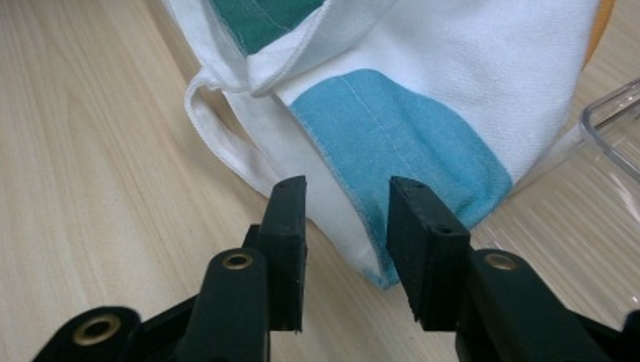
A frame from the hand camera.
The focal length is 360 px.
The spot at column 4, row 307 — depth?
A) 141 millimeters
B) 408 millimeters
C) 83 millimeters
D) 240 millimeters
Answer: A
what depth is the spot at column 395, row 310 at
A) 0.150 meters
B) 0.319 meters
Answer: A
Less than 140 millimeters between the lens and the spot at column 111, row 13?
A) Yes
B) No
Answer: B
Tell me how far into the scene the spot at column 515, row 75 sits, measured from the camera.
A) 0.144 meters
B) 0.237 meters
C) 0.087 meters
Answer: A
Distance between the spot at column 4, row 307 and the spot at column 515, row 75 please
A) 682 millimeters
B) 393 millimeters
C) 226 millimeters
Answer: C
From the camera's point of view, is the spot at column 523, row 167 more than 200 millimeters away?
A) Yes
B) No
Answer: B
